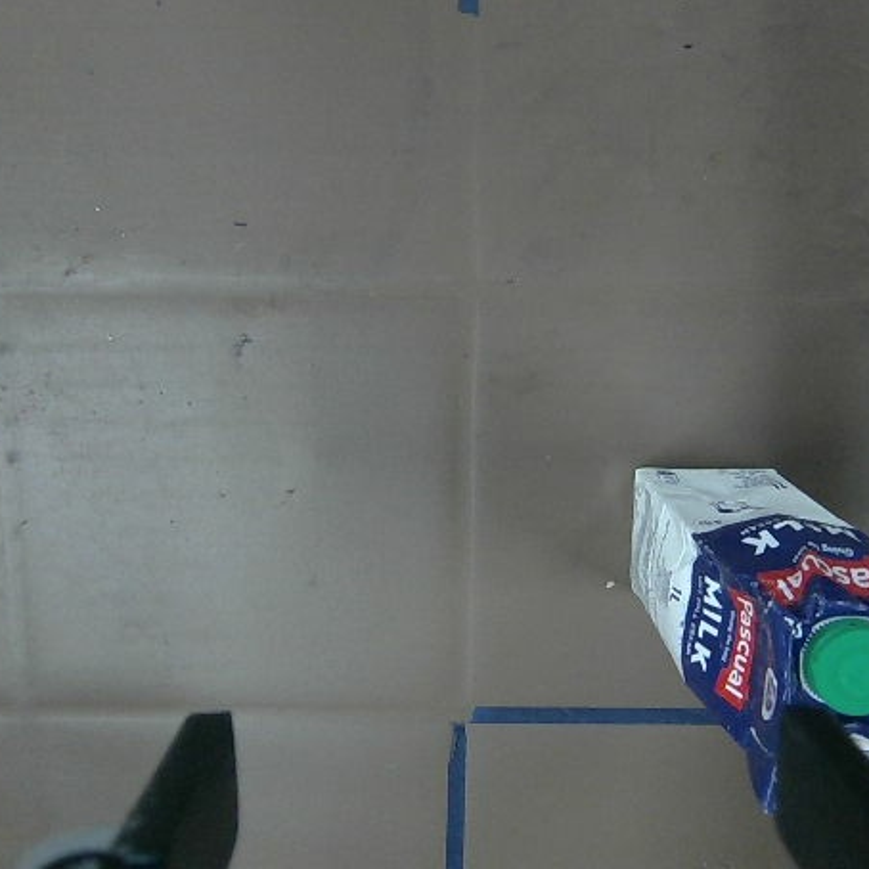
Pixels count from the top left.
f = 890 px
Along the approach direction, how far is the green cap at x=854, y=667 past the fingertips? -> 12.5 centimeters
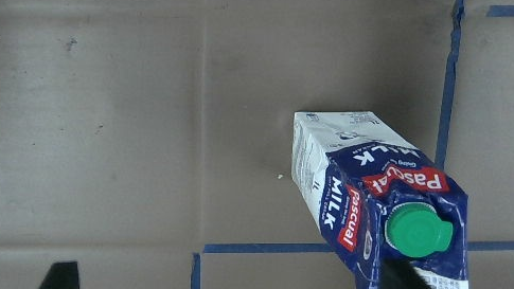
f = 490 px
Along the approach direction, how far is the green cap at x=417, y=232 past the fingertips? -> 12.2 centimeters
